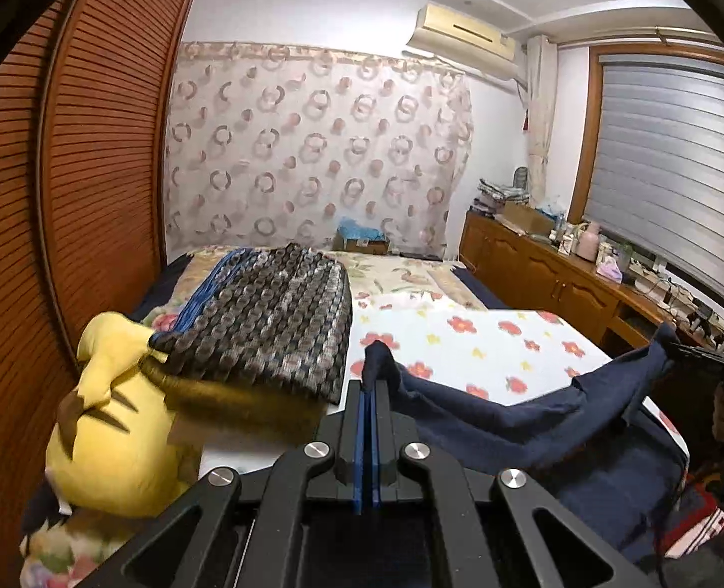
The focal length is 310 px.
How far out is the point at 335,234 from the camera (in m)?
2.139

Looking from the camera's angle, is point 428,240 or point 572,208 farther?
point 428,240

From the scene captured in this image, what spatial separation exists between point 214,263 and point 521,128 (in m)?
2.411

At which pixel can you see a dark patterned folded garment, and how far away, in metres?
[275,319], 0.316 metres

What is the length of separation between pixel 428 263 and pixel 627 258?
3.868 ft

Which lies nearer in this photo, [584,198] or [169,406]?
[169,406]

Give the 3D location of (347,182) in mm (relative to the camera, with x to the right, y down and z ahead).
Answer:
(-98, -754, 2012)

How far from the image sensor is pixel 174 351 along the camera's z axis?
0.227 metres

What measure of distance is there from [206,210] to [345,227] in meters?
0.978

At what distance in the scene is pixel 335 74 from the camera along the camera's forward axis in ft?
5.477

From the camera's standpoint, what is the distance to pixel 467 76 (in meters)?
1.788

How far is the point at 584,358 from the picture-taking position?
0.453m

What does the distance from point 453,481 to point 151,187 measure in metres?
1.307

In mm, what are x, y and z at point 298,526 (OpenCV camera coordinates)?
(-13, 47, 49)

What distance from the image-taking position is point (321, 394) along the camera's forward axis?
23.8 cm

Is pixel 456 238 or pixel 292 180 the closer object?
pixel 292 180

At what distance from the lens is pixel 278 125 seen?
175.0cm

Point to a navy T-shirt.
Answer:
[505,423]

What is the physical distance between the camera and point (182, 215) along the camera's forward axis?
72.35 inches

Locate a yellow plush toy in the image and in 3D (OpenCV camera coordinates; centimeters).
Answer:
[109, 419], at (-35.1, 16.5, 29.6)
